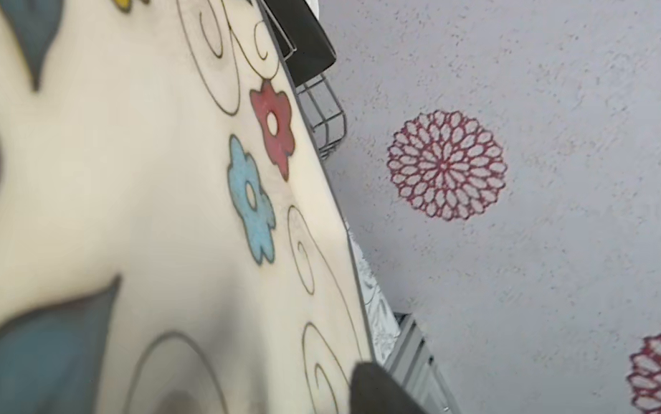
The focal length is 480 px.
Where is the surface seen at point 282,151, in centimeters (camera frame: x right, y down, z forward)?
(-1.6, -1.6, 15.8)

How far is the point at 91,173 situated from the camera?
0.060 metres

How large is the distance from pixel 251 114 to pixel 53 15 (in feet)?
0.289

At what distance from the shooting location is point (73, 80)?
57 mm

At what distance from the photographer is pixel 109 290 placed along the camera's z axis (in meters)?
0.062

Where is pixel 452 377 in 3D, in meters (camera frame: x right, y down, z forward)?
(0.187, 0.266, 0.997)

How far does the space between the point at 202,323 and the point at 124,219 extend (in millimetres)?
29

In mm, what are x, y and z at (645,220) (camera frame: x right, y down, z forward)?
(395, 4, 809)

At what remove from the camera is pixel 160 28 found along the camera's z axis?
0.306 feet

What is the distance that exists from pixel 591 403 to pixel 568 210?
279 mm

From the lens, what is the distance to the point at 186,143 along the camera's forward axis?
95mm

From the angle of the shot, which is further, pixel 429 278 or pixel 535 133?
pixel 429 278

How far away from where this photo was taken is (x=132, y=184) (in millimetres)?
71

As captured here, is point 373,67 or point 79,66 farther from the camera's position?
point 373,67

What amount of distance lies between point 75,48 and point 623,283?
0.897 m

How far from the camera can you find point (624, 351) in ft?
2.881

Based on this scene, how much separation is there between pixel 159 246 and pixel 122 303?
0.014 meters

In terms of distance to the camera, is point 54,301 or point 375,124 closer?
point 54,301

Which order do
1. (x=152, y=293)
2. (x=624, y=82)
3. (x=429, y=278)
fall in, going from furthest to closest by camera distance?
(x=429, y=278) > (x=624, y=82) > (x=152, y=293)

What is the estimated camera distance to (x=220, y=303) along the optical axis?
0.098m

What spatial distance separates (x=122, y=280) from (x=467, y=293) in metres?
0.909

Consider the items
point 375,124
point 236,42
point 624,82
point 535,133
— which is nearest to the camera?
point 236,42

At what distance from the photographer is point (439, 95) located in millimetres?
839
